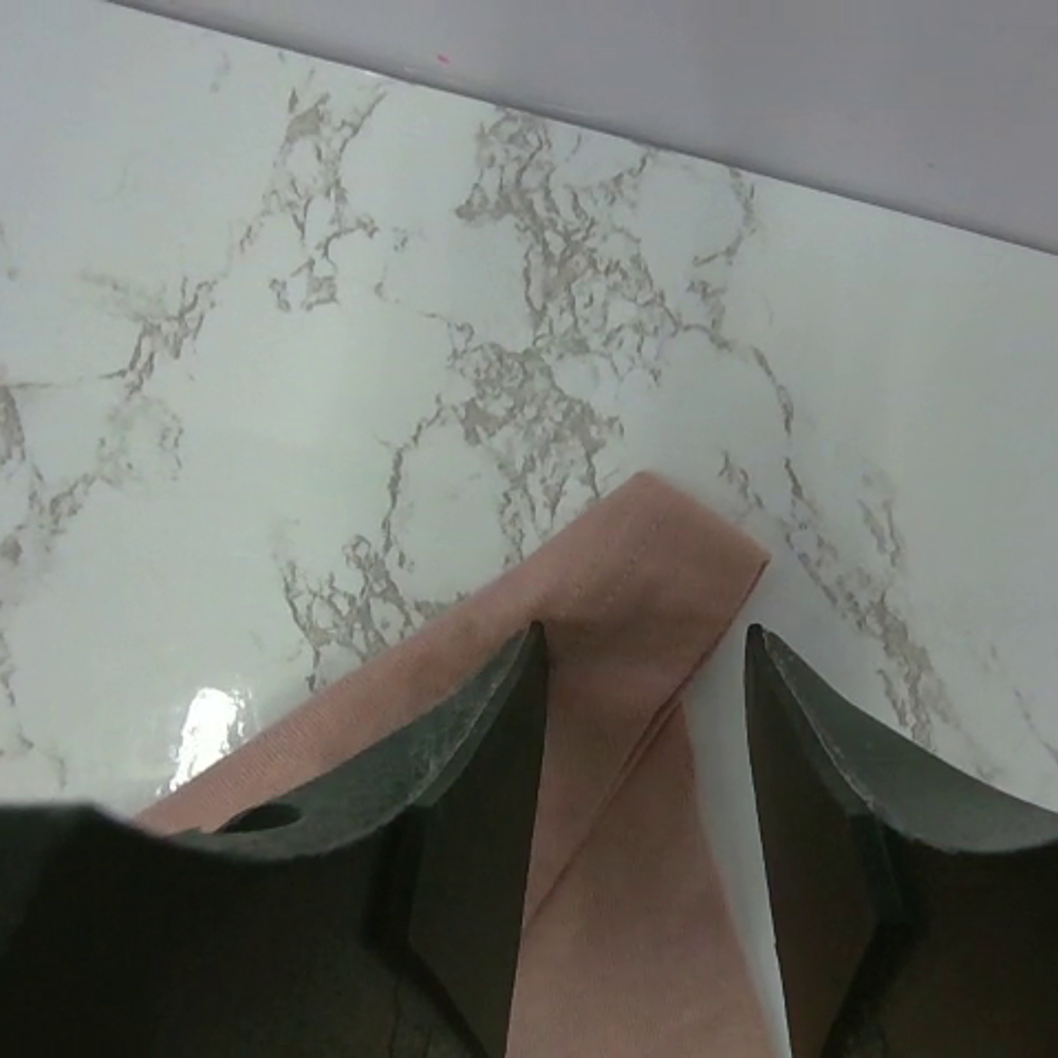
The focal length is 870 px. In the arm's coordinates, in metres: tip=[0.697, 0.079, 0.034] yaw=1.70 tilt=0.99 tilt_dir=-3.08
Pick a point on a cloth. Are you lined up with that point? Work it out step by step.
Cloth: at (631, 970)
Where the gripper would land, going straight down: (639, 650)
Offset right in the picture ≈ -0.001 m
Offset up in the picture ≈ -0.057 m
Picture right, in the arm's axes = (cos(yaw), sin(yaw)) = (cos(1.70), sin(1.70)) = (-0.129, 0.992)
Picture up, in the arm's axes = (-sin(yaw), cos(yaw)) = (-0.992, -0.129)
Move = offset right × picture right + offset up × picture up = -0.001 × (-0.129, 0.992) + (-0.057) × (-0.992, -0.129) = (0.057, 0.006) m
Target = tip + move = (0.697, 0.079) + (0.057, 0.006) = (0.754, 0.085) m
Length of the move = √(0.057² + 0.006²) = 0.057 m
Lined up (within 0.02 m)? 0.057 ≥ 0.02, so no
